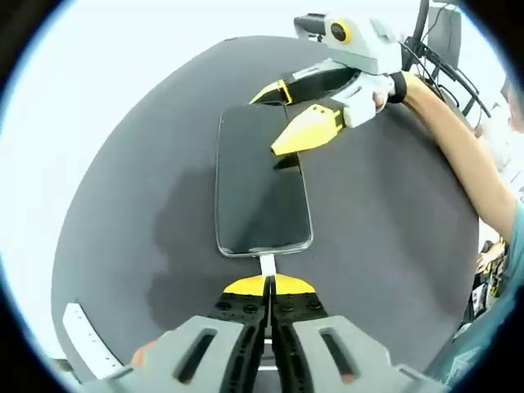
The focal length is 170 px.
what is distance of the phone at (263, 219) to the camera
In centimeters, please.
13.3 centimeters.
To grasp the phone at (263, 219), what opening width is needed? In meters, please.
0.074 meters.
